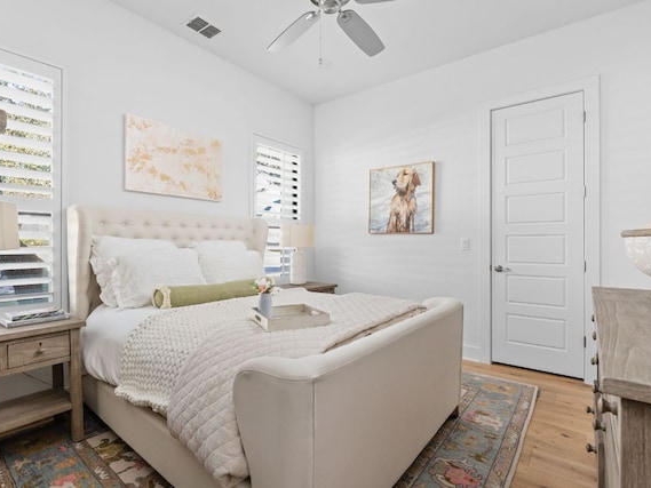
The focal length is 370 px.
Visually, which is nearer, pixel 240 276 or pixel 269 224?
pixel 240 276

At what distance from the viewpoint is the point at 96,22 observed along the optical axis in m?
2.68

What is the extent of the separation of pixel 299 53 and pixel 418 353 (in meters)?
3.03

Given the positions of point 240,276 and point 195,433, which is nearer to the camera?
point 195,433

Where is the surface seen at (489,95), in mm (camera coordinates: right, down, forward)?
(1545, -1408, 3506)

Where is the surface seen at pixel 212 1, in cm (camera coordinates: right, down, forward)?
(-86, -184, 276)

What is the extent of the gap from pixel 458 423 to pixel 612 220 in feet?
6.75

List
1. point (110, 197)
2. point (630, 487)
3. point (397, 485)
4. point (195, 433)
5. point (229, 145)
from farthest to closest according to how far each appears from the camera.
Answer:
point (229, 145)
point (110, 197)
point (397, 485)
point (195, 433)
point (630, 487)

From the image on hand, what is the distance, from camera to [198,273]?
2.65 meters

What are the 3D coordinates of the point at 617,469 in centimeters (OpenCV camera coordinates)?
(63, 48, 80)

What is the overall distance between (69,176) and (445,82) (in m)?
3.46

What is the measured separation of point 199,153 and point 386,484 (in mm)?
2973

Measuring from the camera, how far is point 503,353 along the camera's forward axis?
346cm

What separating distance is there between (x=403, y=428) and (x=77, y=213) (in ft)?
7.84

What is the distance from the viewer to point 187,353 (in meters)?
1.54

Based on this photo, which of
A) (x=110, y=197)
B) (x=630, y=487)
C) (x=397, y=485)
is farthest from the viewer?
(x=110, y=197)

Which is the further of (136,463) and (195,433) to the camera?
(136,463)

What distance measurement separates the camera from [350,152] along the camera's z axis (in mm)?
4454

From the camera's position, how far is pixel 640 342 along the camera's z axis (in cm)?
77

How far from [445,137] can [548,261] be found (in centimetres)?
152

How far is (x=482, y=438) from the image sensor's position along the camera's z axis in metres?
2.13

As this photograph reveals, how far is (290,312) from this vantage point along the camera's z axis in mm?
1980

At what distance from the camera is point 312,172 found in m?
4.78
